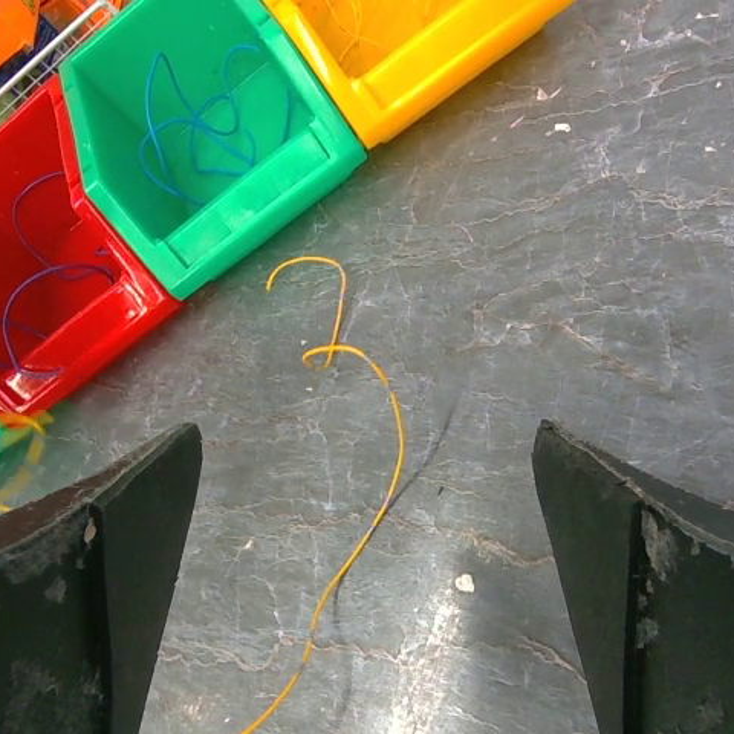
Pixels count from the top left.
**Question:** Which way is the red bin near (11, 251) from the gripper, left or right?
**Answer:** Pretty sure it's left.

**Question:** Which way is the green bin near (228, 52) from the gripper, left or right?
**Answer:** Pretty sure it's left.

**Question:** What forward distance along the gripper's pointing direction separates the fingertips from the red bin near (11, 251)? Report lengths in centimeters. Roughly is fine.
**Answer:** About 24 cm along the axis.

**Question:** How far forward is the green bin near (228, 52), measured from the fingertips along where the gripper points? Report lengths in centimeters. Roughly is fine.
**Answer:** Roughly 32 cm.

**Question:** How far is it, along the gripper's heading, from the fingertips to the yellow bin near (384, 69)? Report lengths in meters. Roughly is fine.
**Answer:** 0.20 m from the fingertips.

